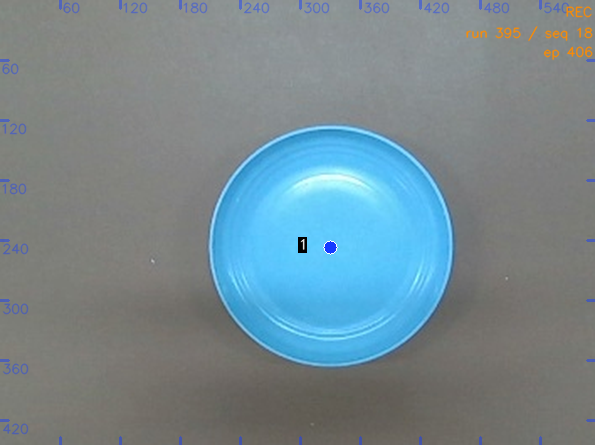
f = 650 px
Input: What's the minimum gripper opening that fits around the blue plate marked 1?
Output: The blue plate marked 1 is roughly 19.7 cm across.
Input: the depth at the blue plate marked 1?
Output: The depth at the blue plate marked 1 is 54.5 cm.
